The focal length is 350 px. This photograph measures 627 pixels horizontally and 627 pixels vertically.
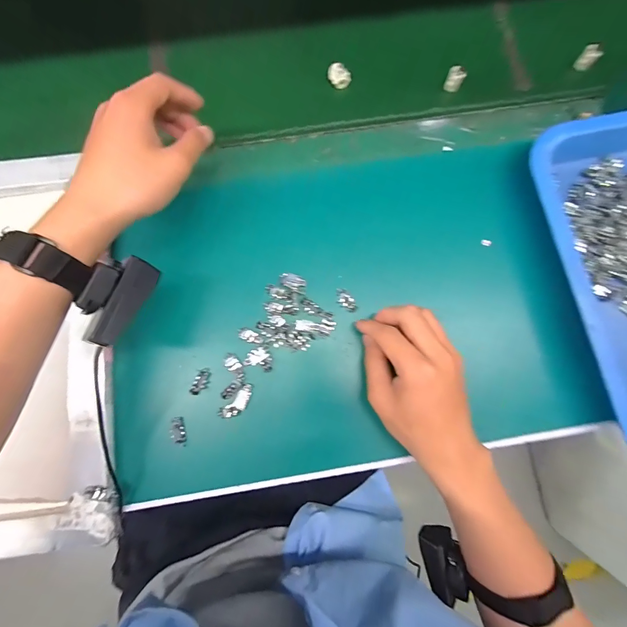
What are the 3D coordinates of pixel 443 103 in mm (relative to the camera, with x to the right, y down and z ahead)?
(149, -243, 406)

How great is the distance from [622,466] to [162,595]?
81.3cm

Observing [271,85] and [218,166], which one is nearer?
[218,166]

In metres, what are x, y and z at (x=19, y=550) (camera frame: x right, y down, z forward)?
(-0.254, 0.204, 0.305)

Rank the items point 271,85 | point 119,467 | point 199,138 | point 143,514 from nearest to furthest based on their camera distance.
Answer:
1. point 199,138
2. point 119,467
3. point 271,85
4. point 143,514

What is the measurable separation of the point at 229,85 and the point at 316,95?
0.335 feet

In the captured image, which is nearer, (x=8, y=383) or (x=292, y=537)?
(x=8, y=383)

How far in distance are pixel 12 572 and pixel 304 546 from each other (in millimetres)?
747

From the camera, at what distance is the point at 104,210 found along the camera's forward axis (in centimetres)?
23.9

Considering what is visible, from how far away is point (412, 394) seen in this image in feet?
0.921

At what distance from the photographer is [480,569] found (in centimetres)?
30.8

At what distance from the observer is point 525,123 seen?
0.389 m

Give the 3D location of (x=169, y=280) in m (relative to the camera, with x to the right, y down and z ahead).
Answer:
(-0.150, -0.034, 0.363)

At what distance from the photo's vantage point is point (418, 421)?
0.287 meters

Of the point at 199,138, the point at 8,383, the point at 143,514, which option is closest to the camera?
the point at 8,383

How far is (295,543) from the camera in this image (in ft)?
1.395

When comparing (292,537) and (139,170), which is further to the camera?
(292,537)

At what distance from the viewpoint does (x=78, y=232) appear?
233 millimetres

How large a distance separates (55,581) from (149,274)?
2.806 feet

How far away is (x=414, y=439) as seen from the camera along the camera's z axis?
0.293m

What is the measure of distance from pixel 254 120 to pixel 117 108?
0.194 m

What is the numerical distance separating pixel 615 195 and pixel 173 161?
1.432 feet

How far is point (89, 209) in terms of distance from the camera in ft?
0.772
